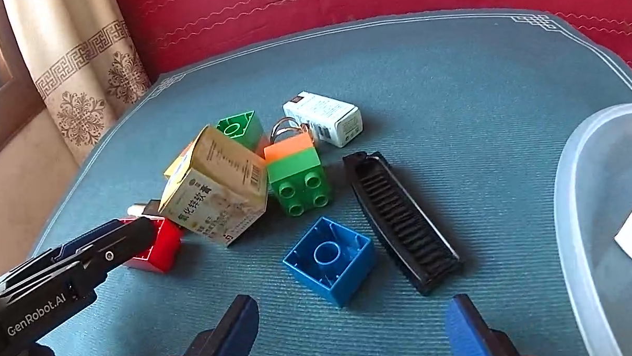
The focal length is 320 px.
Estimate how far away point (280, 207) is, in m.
0.204
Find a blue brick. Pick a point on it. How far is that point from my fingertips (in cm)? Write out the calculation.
Where the fingertips would meet: at (353, 305), depth: about 12.9 cm
Blue brick: at (332, 258), depth: about 15.2 cm
Forward = object depth - fingertip depth = 15.2 - 12.9 = 2.3 cm
Right of the fingertips: about -1.0 cm
Down from the fingertips: about -1.7 cm
Straight-line distance = sqrt(forward^2 + right^2 + down^2) = sqrt(2.3^2 + (-1.0)^2 + (-1.7)^2) = 3.0 cm
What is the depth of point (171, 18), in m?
0.518
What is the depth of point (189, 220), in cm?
17.0
